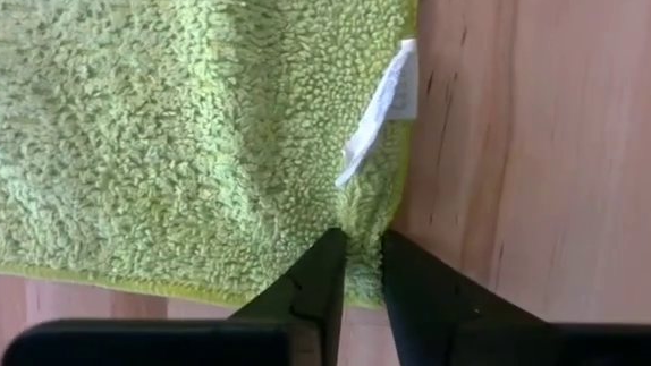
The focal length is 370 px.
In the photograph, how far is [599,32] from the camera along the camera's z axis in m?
0.096

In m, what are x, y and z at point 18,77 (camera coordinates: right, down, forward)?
(-0.080, -0.028, 0.097)

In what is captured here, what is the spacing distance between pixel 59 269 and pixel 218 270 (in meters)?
0.045

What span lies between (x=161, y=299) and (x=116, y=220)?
0.087 ft

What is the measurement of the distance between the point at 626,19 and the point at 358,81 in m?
0.074

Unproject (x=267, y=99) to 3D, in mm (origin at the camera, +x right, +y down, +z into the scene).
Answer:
(-15, -22, 96)

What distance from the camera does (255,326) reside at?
35mm

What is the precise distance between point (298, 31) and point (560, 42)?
7.0 cm

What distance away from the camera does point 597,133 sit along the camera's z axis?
10.0 centimetres

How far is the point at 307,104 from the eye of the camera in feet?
0.318

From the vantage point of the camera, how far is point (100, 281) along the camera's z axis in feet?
0.346

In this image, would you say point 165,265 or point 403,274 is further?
point 165,265

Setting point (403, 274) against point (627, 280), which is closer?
point (403, 274)

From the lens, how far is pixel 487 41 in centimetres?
9.6

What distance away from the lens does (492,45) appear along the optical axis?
0.096m

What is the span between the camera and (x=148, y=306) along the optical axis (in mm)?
109

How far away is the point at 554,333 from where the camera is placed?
0.036 meters

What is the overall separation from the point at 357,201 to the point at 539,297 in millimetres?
63

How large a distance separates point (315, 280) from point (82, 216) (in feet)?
0.240

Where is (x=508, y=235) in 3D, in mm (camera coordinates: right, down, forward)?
(53, 15, 104)
